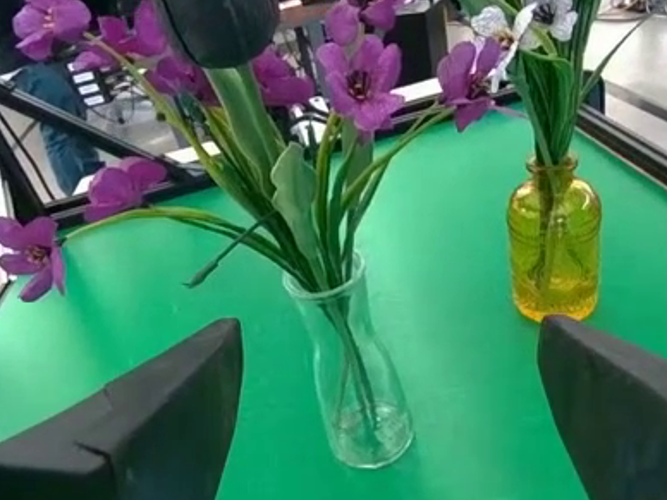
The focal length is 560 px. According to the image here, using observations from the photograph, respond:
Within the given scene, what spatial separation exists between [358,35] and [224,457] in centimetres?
15.0

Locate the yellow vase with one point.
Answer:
(552, 251)

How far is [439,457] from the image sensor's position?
357mm

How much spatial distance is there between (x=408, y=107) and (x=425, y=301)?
0.465 m

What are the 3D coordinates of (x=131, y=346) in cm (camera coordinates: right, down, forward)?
(-19.5, 9.3, 53.6)

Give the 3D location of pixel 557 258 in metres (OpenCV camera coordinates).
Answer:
(0.163, 0.006, 0.404)

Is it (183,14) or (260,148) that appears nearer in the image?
(183,14)

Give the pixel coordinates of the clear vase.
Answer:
[351, 377]

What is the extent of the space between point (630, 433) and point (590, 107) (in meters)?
0.753

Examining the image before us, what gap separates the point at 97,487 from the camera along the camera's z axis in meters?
0.055

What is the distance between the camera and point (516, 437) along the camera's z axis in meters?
0.356

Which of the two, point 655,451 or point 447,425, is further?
point 447,425

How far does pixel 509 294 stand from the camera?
46.9 centimetres

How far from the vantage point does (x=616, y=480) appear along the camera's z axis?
0.082 m

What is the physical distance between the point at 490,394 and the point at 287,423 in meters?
0.147

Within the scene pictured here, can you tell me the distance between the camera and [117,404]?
2.76 inches

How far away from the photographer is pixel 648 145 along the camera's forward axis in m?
0.600

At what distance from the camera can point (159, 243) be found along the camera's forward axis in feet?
2.303
